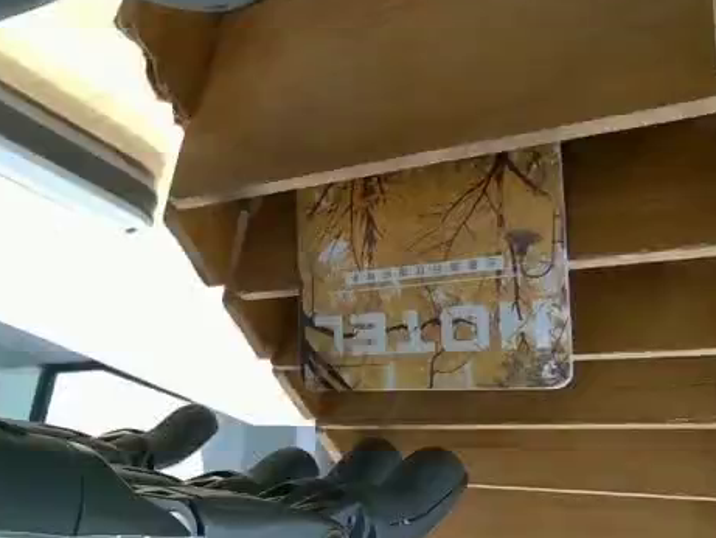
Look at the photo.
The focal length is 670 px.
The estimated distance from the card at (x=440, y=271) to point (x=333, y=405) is 0.065 metres.
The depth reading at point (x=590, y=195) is 0.123 metres.
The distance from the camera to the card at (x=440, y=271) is 0.126 metres.
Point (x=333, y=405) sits 0.176 metres from the camera.
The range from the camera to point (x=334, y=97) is 0.127 metres.
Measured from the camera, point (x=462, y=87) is 0.114 metres away.
